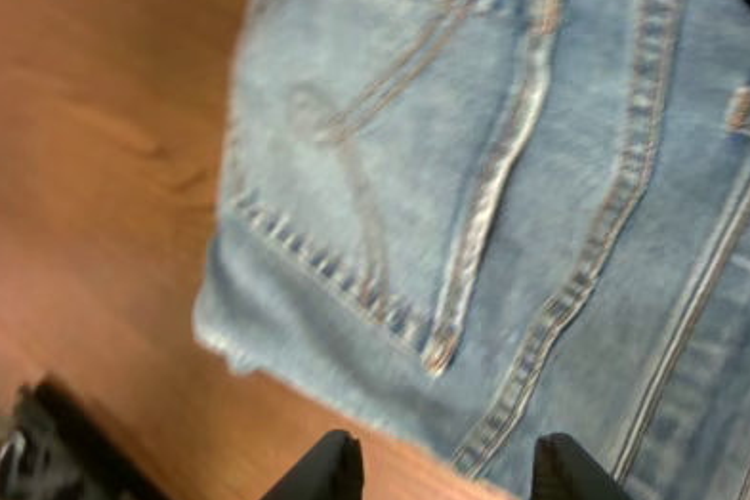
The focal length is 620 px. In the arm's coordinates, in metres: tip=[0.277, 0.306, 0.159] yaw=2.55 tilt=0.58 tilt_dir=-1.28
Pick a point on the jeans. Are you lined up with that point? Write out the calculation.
Jeans: pixel (575, 170)
Spot straight below the gripper: (612, 323)
Error right in the picture: about -0.013 m
Error up in the picture: about 0.049 m
Picture right, in the arm's axes = (cos(yaw), sin(yaw)) = (cos(2.55), sin(2.55)) = (-0.830, 0.558)
Picture up, in the arm's axes = (-sin(yaw), cos(yaw)) = (-0.558, -0.830)
Move = error right * picture right + error up * picture up = -0.013 * (-0.830, 0.558) + 0.049 * (-0.558, -0.830) = (-0.017, -0.048) m
Target = tip + move = (0.277, 0.306) + (-0.017, -0.048) = (0.260, 0.258) m
Distance to move = sqrt((-0.017)^2 + (-0.048)^2) = 0.051 m
Lined up (within 0.02 m)? 0.051 >= 0.02, so no
